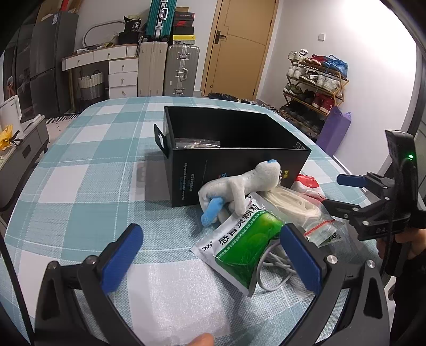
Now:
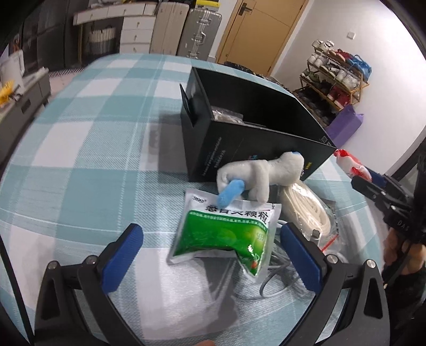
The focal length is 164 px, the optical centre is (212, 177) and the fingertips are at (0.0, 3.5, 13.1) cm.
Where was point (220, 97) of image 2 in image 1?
[195, 128]
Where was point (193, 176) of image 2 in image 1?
[173, 201]
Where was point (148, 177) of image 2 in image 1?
[137, 206]
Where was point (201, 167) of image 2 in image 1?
[178, 192]
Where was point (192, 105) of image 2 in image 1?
[166, 140]
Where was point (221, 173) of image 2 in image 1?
[201, 193]
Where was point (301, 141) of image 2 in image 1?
[268, 152]
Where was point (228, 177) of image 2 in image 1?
[208, 196]
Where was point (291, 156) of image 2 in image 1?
[265, 166]
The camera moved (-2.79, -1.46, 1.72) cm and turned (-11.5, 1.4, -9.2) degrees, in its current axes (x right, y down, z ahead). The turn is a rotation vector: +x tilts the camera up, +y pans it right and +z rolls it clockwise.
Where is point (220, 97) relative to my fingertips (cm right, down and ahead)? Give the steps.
Match in image 1: (195, 128)
Lens distortion: too large to triangulate
Estimated depth ≈ 20.9 cm
Right of the camera ≈ 1.2 cm
Down from the camera ≈ -11.2 cm
Offset = (right, down, depth) - fingertips = (1.2, -11.2, 20.9) - (0.0, 3.5, 13.1) = (1.2, -14.7, 7.8) cm
Is that point where the fingertips would close? no
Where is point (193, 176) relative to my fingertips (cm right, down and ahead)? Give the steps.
Match in image 1: (173, 201)
Lens distortion: small
Corrected for the turn = (173, 201) rotated by (11.5, -1.4, 9.2) degrees = (168, 161)
Disparity in x = 168 - 193 = -25 px
Pixels from centre = 168 - 212 = -44 px
Depth = (focal length * move right - pixels from centre * move ahead) / disparity = (164 * (-2.79) - (-44) * 1.72) / (-25) = (-457.56 - (-75.68)) / (-25) = -381.88 / (-25) = 15.3 cm
Right of the camera = (x - centre x) * depth / focal length = (193 - 212) * 15.3 / 164 = -1.8 cm
Down from the camera = (y - centre y) * depth / focal length = (176 - 177) * 15.3 / 164 = -0.1 cm
Offset = (right, down, depth) - fingertips = (-1.8, -0.1, 15.3) - (0.0, 3.5, 13.1) = (-1.8, -3.6, 2.2) cm
Is that point where the fingertips would close? no
